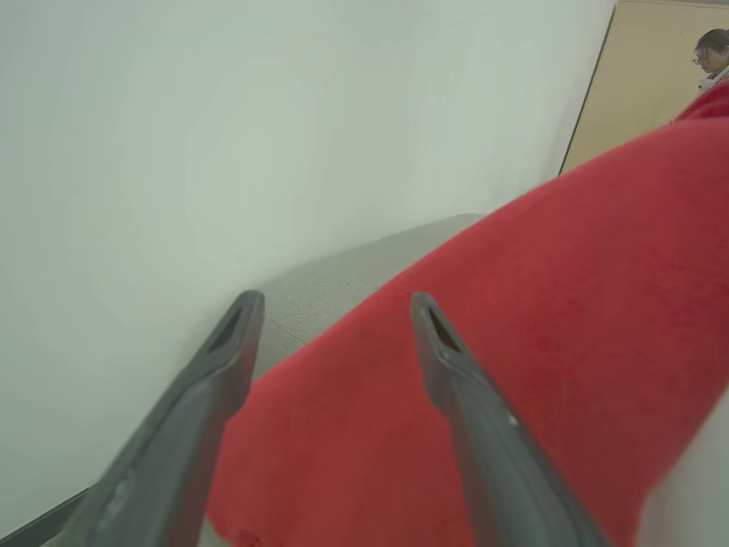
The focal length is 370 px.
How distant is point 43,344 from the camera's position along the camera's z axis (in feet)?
1.21

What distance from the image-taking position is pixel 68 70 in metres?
0.32

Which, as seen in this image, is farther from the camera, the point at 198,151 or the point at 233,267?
the point at 233,267

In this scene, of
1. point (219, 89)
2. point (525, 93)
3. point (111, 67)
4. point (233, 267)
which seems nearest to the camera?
point (111, 67)

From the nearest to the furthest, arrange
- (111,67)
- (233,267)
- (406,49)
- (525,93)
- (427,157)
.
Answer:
(111,67) → (233,267) → (406,49) → (427,157) → (525,93)

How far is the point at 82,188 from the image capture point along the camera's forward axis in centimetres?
35.8

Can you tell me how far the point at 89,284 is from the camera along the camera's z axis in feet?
1.30

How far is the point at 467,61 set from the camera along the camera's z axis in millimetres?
990

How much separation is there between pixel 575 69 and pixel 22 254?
202.4cm

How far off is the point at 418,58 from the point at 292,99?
1.220ft

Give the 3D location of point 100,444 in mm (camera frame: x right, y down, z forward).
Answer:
(-372, 242, 471)

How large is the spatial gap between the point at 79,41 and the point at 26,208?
0.17 m

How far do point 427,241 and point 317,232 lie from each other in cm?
26.4

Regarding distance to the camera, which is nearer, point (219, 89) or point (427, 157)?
point (219, 89)

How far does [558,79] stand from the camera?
1559mm

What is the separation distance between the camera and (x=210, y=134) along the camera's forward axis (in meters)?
0.46

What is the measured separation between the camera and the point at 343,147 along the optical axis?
0.69 meters

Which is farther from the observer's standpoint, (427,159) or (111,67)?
(427,159)

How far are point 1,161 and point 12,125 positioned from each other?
1.31 inches

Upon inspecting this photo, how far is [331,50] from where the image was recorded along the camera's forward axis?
58.4cm

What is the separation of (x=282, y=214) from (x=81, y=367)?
0.37 m

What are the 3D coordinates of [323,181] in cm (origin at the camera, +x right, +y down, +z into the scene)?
(-7.5, -16.9, 67.9)

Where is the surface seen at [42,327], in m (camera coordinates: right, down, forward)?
(-0.352, 0.059, 0.363)
